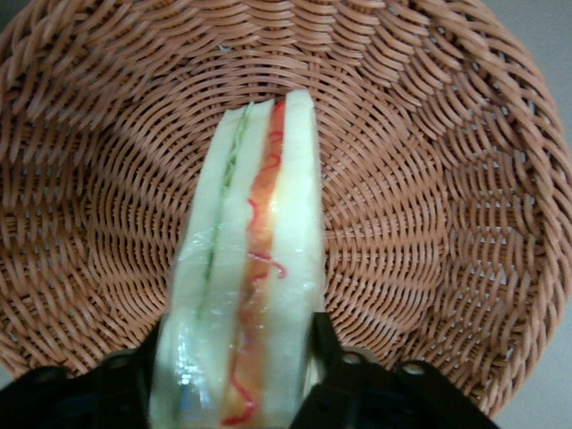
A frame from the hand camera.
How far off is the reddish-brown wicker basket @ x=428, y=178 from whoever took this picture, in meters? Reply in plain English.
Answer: The camera sees the reddish-brown wicker basket @ x=428, y=178 at a depth of 0.189 m.
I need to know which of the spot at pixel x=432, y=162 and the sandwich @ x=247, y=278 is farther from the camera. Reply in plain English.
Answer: From the camera's viewpoint, the farther of the spot at pixel x=432, y=162 and the sandwich @ x=247, y=278 is the spot at pixel x=432, y=162.
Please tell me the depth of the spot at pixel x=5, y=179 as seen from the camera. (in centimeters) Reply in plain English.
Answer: The estimated depth of the spot at pixel x=5, y=179 from the camera is 16.5 cm.
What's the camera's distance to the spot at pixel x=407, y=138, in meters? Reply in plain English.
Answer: The distance from the camera to the spot at pixel x=407, y=138 is 0.184 m.
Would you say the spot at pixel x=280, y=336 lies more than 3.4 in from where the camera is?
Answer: yes
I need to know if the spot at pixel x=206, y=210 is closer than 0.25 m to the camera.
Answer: yes
